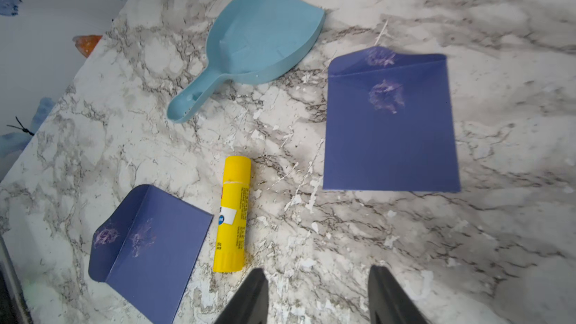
Could you tell me the width of the yellow glue stick? Reply in plain English. Width-wise, the yellow glue stick comes in at 24 mm.
For the log: distance between the navy envelope located at column 391, row 137 and the yellow glue stick located at column 228, row 262? Reply in plain English. The distance of the navy envelope located at column 391, row 137 from the yellow glue stick located at column 228, row 262 is about 175 mm.
If I'm looking through this camera, how far away is the navy envelope located at column 391, row 137? Reply in plain English. Relative to the camera, the navy envelope located at column 391, row 137 sits at a depth of 208 mm.
